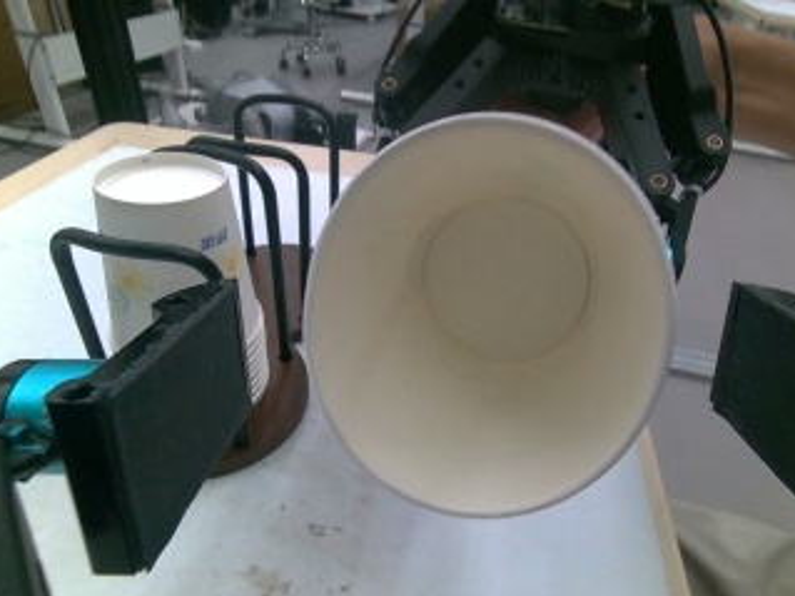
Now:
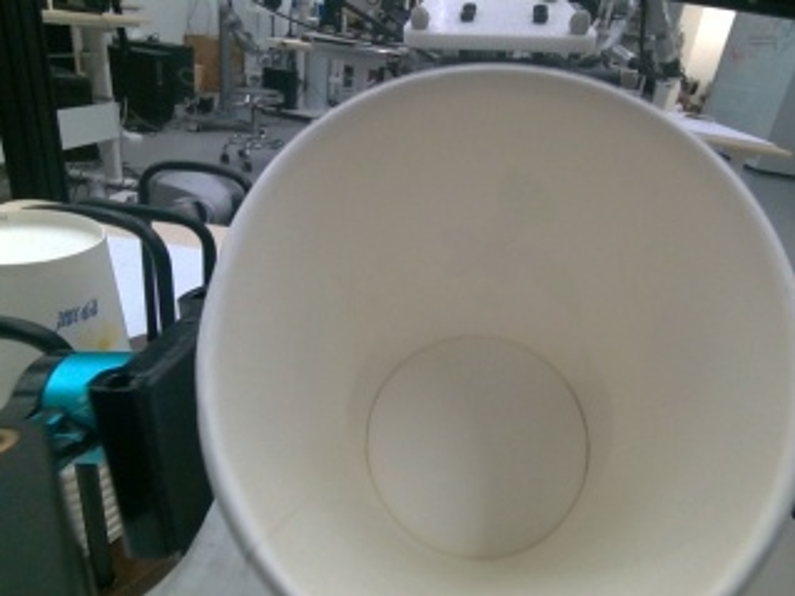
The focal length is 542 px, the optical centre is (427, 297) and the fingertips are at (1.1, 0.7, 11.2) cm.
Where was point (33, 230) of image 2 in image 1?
[172, 171]
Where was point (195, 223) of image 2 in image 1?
[287, 155]
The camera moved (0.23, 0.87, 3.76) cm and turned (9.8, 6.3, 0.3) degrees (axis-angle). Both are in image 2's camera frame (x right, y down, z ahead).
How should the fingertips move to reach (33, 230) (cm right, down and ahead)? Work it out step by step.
Match in image 1: (172, 171)
Lens distortion: small
Corrected for the turn = (172, 171) rotated by (-9.8, -6.3, -0.3) degrees = (102, 263)
Shift in x = 102 - 33 = 69 px
Pixels from centre = 102 - 427 = -325 px
Depth = (focal length * move right - pixels from centre * move ahead) / shift = (542 * 0.23 - (-325) * 3.76) / 69 = (124.66 - (-1222)) / 69 = 1346.66 / 69 = 19.5 cm
Right of the camera: about -14.4 cm
Down from the camera: about -2.4 cm
From the fingertips = (right, down, depth) - fingertips = (-14.4, -2.4, 19.5) - (1.1, 0.7, 11.2) = (-15.5, -3.1, 8.3) cm
Between the fingers? no
